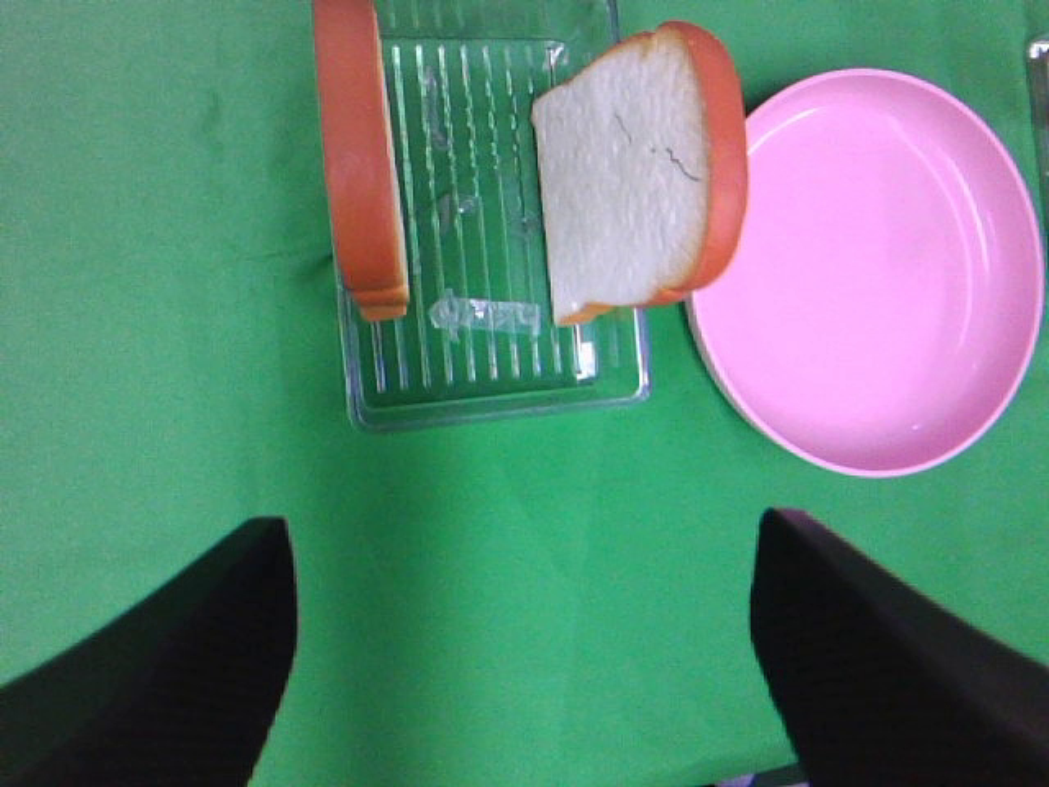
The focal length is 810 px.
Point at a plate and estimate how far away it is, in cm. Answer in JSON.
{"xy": [864, 328], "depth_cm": 44.8}
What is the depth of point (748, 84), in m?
0.435
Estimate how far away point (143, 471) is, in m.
0.353
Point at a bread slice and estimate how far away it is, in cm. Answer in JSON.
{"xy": [640, 138], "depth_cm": 31.0}
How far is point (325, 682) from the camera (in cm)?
37.3
